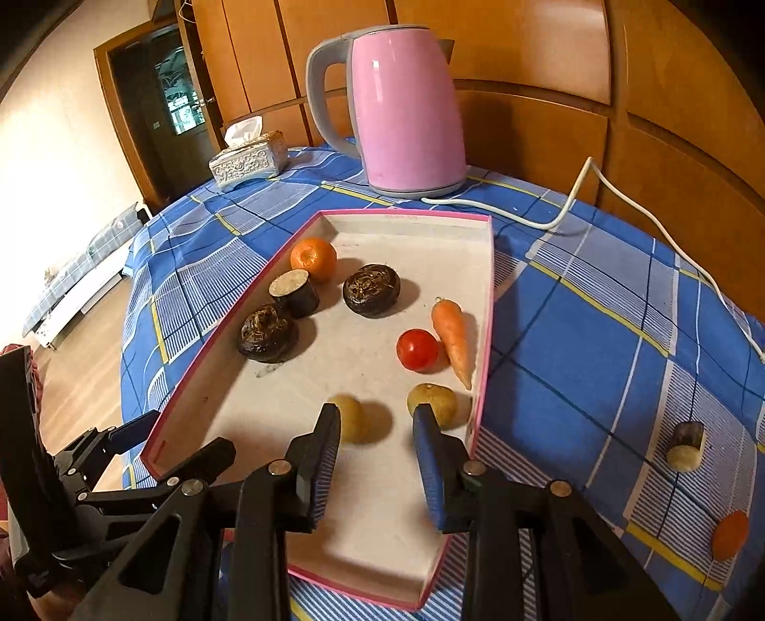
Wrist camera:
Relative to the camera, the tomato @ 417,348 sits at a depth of 173 mm.
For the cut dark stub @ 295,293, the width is 33 mm.
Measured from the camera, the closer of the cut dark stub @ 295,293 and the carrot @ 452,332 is the carrot.
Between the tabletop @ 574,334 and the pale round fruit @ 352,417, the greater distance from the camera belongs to the tabletop.
